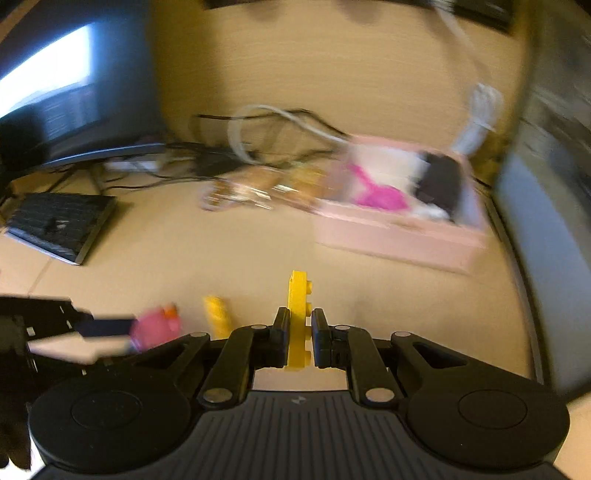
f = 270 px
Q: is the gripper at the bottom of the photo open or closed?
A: its jaws are closed on something.
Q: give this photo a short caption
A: robot gripper at a cluttered desk
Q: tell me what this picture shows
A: a black gripper holds a yellow brick over a light desk with a pink box, a keyboard, a screen and some cables behind it.
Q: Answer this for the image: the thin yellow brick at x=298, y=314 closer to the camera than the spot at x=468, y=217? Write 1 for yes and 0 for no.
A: 1
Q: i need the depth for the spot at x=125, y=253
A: 35.6 cm
